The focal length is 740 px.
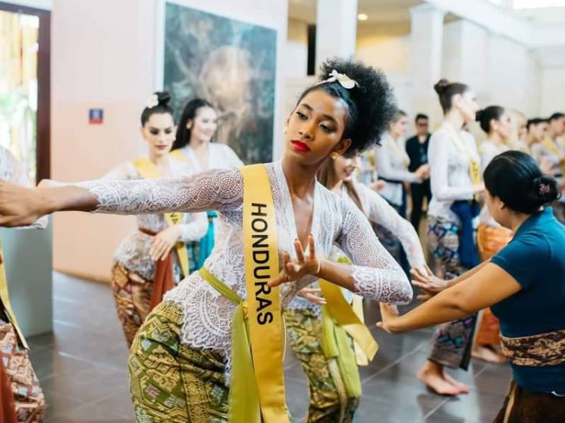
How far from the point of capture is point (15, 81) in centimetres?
932

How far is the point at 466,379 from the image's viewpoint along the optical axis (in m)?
4.78

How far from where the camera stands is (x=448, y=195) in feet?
14.8

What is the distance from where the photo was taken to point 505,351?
2.51m

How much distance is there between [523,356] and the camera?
2.41m

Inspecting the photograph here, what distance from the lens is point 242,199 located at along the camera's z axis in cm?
199

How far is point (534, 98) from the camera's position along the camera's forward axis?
15875 millimetres

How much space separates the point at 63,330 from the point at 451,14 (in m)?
9.75

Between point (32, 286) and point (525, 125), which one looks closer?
point (32, 286)

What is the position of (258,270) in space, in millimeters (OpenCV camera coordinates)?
(-63, 152, 1931)

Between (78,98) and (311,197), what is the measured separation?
18.2ft

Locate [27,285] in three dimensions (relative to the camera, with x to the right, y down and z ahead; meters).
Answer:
(-1.84, 0.54, 5.35)

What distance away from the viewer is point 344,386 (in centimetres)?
304

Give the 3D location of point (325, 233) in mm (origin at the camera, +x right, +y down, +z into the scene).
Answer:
(124, 63, 2158)

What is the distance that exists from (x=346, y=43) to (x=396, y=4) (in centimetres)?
284

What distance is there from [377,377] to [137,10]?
3.88 meters

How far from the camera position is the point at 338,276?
193 centimetres

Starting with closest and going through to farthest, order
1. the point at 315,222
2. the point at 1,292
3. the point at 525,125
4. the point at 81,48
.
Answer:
the point at 315,222 < the point at 1,292 < the point at 81,48 < the point at 525,125

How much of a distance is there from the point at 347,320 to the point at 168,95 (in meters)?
1.77

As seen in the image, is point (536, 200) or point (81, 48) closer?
point (536, 200)

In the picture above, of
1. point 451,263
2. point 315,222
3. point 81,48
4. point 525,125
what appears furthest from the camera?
point 525,125

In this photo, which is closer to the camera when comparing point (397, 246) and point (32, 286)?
point (32, 286)

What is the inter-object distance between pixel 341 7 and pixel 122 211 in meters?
8.57
